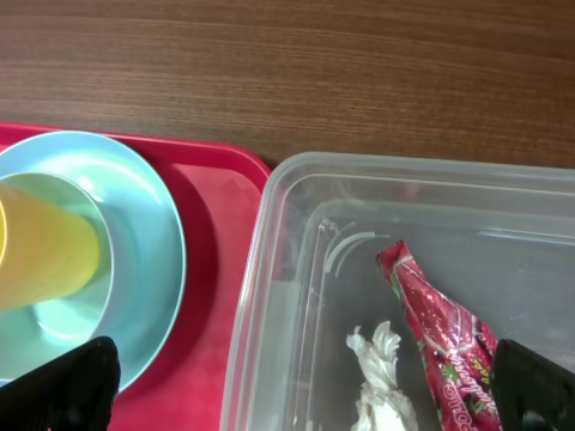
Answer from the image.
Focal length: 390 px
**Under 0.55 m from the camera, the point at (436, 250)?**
yep

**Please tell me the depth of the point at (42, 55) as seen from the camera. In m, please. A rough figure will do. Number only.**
0.31

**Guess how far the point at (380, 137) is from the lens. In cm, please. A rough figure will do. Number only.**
25

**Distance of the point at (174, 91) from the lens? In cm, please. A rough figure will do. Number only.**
29

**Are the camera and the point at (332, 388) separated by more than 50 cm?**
nope

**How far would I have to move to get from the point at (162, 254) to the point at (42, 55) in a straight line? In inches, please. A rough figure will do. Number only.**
8

